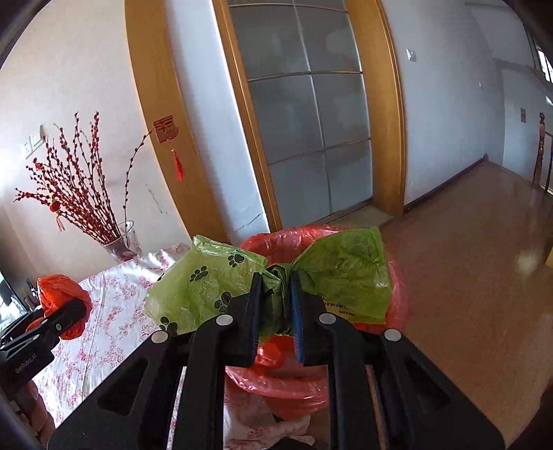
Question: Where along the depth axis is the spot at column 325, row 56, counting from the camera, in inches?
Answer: 39.6 inches

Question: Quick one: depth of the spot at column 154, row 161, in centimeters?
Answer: 70.2 centimeters

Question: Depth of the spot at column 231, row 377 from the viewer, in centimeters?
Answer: 18.8 centimeters

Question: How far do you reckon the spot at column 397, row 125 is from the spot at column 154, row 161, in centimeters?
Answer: 135.1 centimeters

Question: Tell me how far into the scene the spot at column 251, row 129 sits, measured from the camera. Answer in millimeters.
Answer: 784 millimeters

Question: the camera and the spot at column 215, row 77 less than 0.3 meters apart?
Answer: Nope

